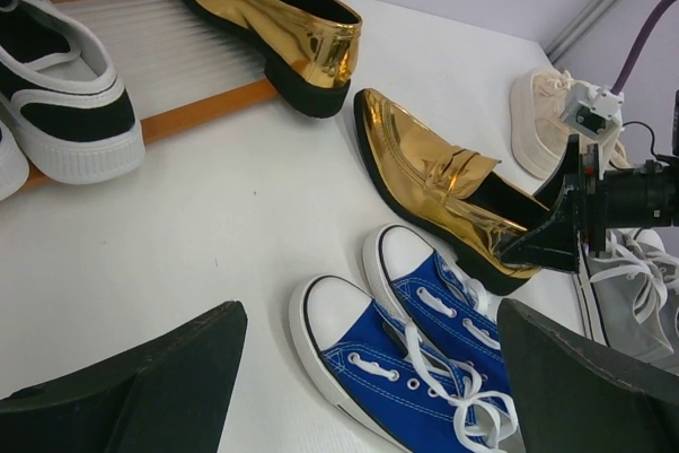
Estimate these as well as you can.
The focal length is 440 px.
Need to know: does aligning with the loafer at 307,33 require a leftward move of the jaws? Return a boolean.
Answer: True
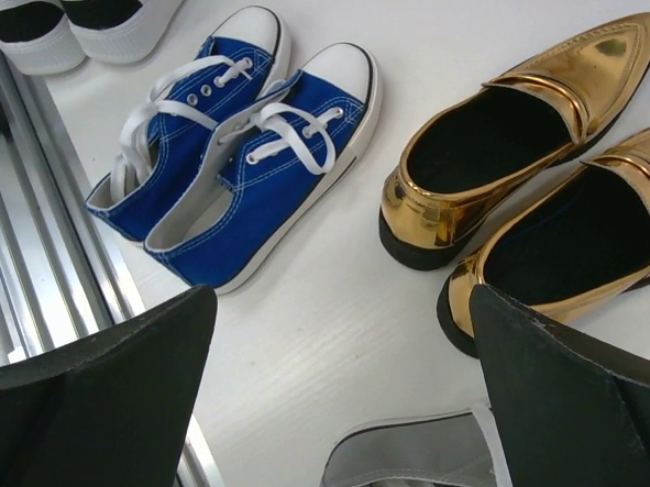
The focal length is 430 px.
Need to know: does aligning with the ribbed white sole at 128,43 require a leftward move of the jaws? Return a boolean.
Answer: True
